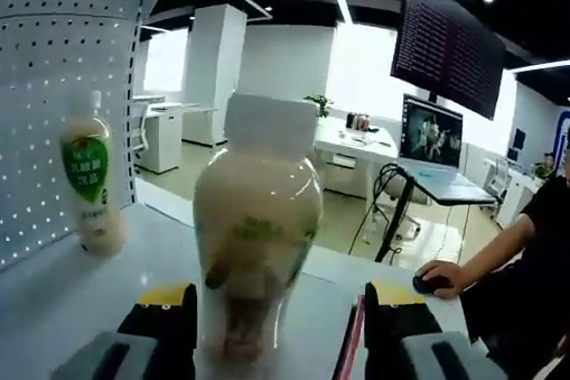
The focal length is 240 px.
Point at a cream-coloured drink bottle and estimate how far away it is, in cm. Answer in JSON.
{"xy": [257, 196], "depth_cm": 8.7}
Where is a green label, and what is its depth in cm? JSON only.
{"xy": [85, 155], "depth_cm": 16.6}
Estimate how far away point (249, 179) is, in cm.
8.8
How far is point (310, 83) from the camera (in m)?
4.195
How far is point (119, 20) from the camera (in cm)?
22.0
